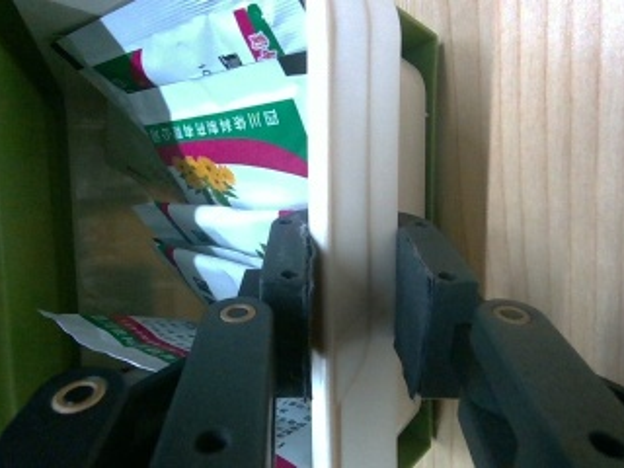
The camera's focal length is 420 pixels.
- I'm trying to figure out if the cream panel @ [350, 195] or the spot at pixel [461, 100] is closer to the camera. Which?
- the cream panel @ [350, 195]
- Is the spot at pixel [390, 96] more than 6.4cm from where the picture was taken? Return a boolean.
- true
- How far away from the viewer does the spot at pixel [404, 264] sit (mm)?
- roughly 85mm
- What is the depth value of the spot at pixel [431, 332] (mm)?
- roughly 75mm
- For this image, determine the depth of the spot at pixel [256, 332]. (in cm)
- roughly 6.5cm
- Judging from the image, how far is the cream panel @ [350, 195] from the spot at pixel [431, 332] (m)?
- roughly 0.030m
